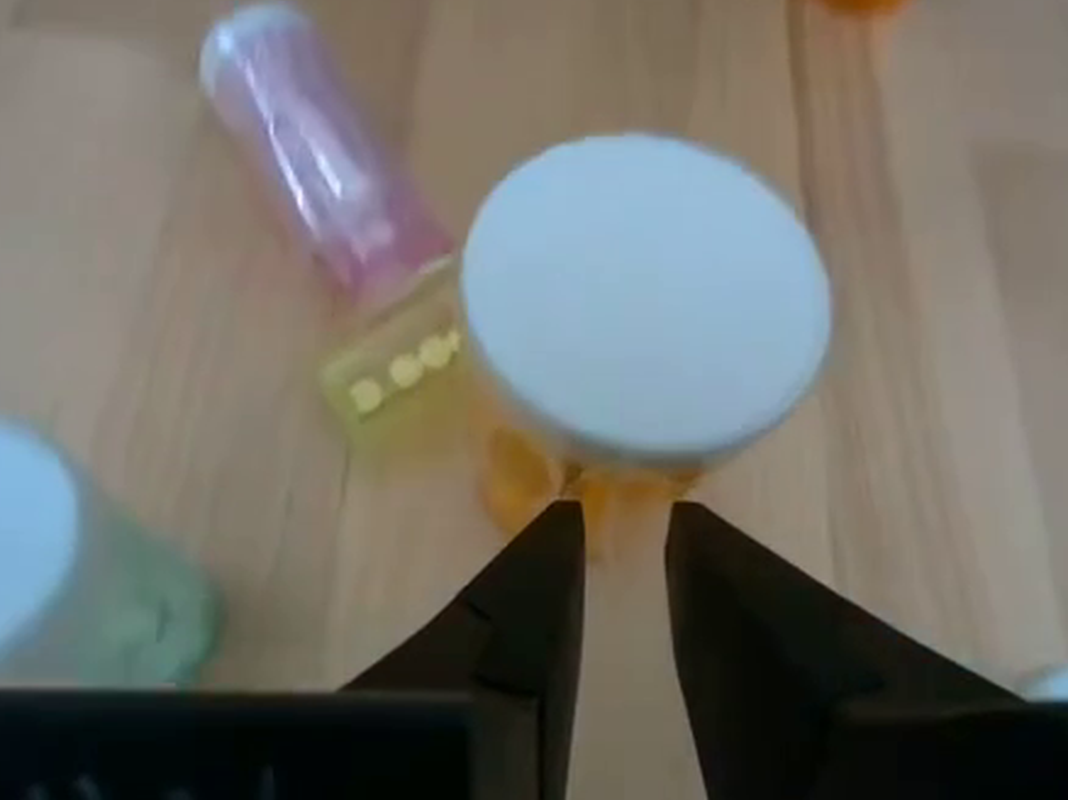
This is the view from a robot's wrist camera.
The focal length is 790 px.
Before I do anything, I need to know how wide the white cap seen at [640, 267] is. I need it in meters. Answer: About 0.044 meters
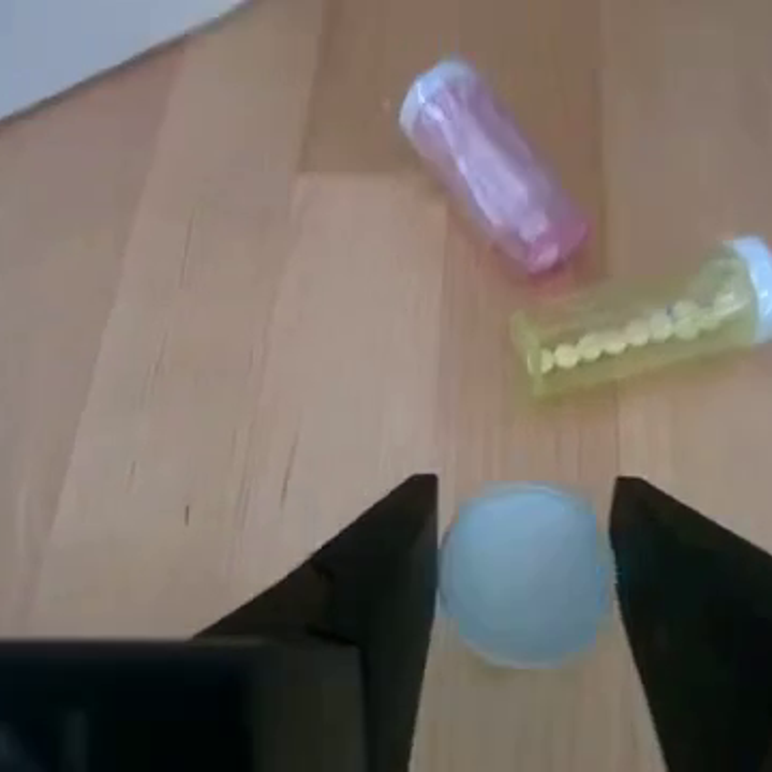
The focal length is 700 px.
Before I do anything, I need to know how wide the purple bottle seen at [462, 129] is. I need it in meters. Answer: About 0.025 meters
